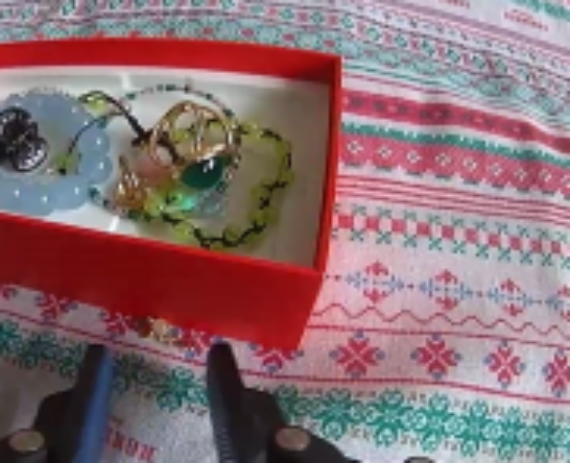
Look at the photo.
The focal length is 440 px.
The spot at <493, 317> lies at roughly 6.2 inches from the camera.
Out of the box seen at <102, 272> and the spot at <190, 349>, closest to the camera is the box seen at <102, 272>.
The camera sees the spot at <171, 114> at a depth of 5.7 inches.
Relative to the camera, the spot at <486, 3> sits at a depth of 11.0 inches.
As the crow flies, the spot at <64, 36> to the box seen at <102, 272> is 7.5 inches.
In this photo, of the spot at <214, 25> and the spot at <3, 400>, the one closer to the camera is the spot at <3, 400>.
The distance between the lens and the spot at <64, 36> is 9.1 inches.
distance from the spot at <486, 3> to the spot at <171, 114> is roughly 11.0 inches
